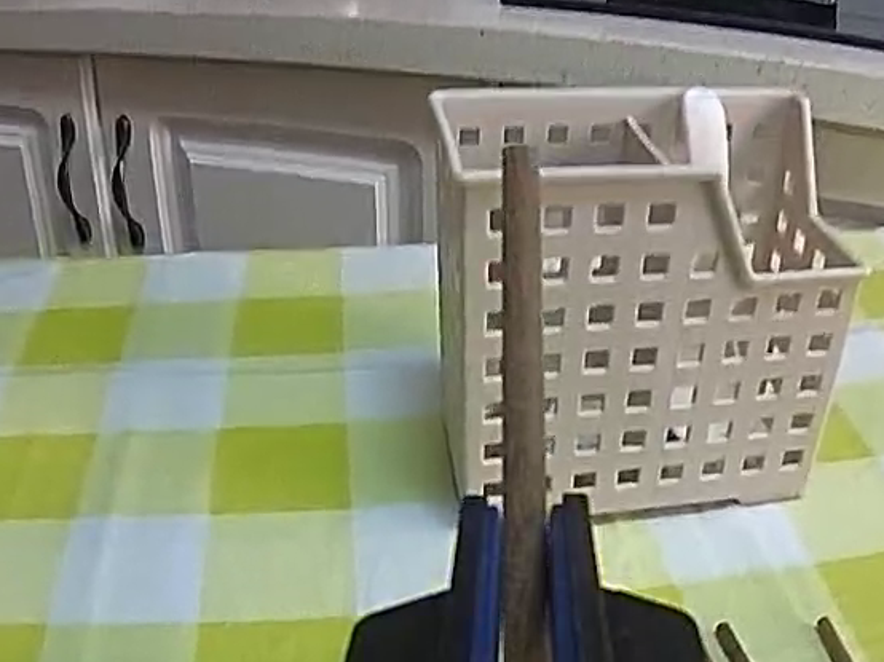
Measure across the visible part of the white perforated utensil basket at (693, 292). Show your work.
True size ~ 16.1 cm
Edge pixels: (642, 90), (658, 510)
Apparent size = sqrt((658 - 642)**2 + (510 - 90)**2) = 420 px
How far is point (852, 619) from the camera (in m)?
0.328
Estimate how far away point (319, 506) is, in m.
0.374
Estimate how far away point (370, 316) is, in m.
0.505
